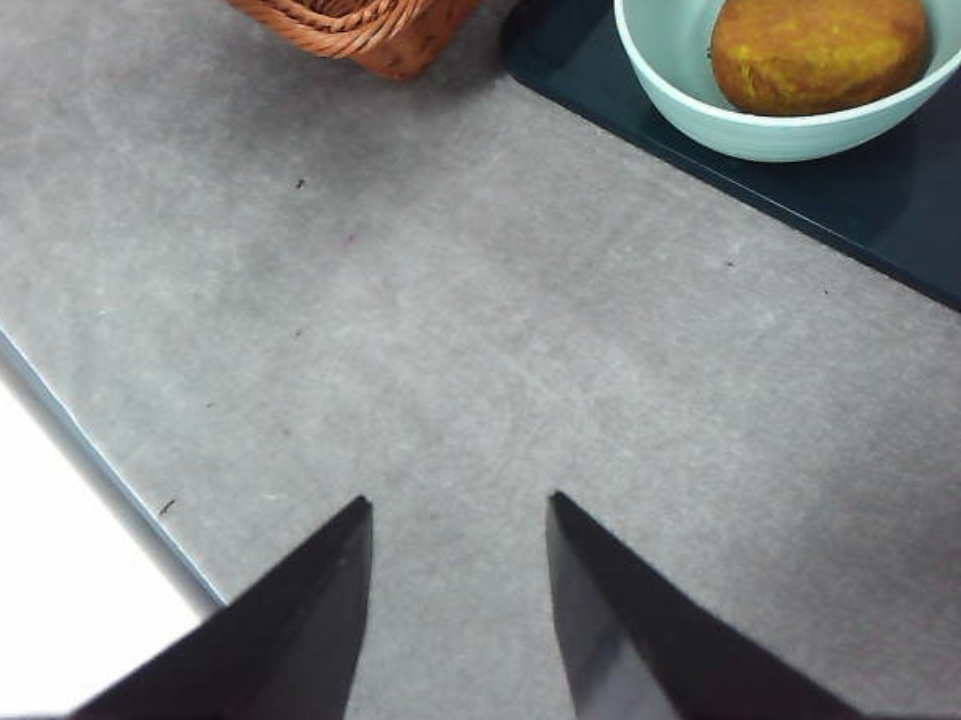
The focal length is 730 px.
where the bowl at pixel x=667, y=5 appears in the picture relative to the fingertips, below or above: above
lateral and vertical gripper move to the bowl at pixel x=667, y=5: right: 8 centimeters; up: 9 centimeters
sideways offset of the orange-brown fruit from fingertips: right: 12 centimeters
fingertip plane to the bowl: 21 centimeters
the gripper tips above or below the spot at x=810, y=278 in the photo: below
